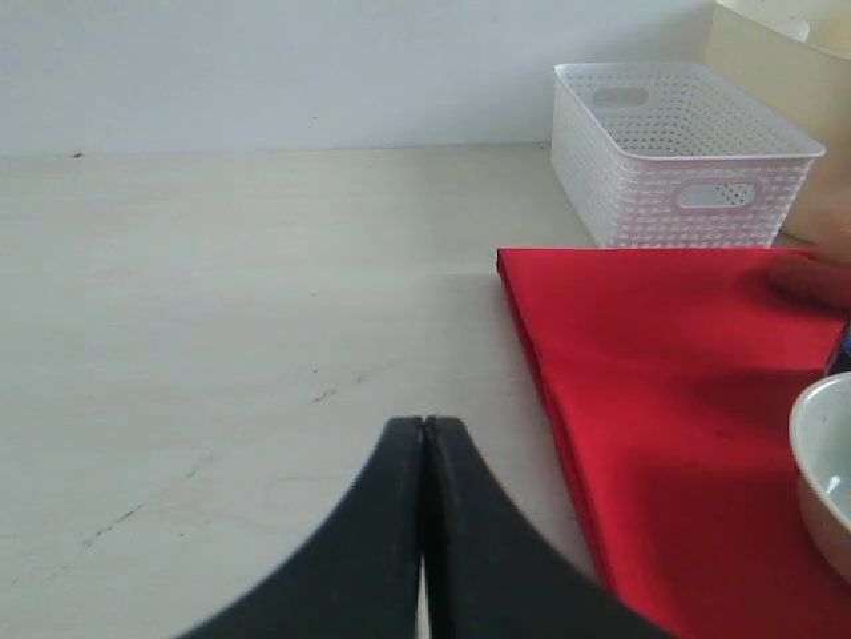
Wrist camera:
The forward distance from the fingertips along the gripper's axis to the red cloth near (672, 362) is 25 cm.
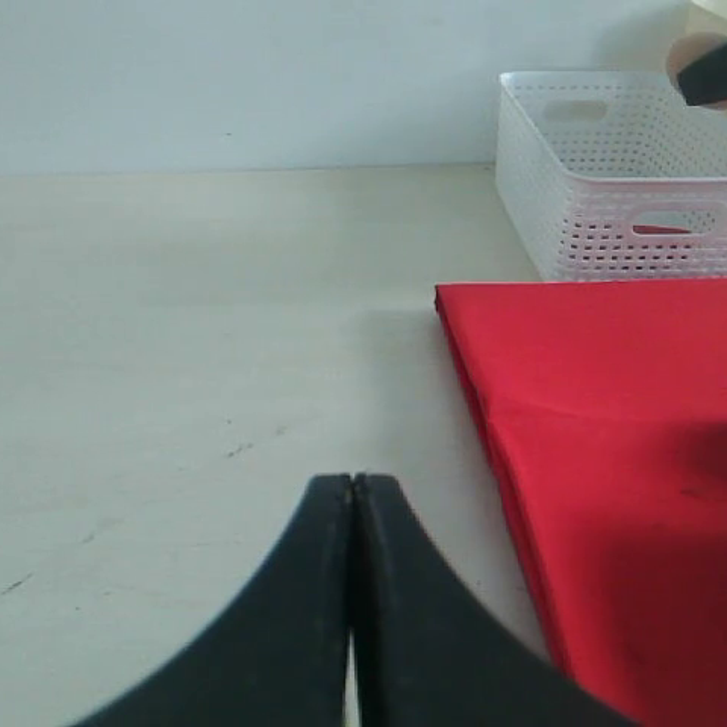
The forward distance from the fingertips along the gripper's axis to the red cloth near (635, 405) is 25 cm.
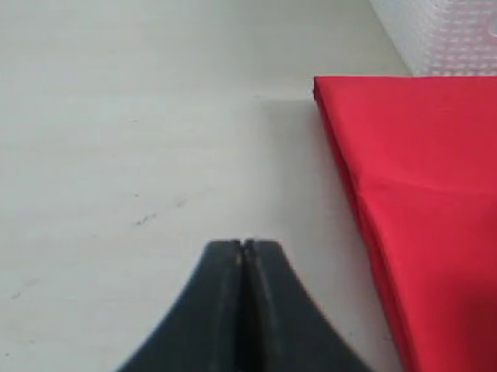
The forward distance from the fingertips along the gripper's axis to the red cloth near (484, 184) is 25 cm.
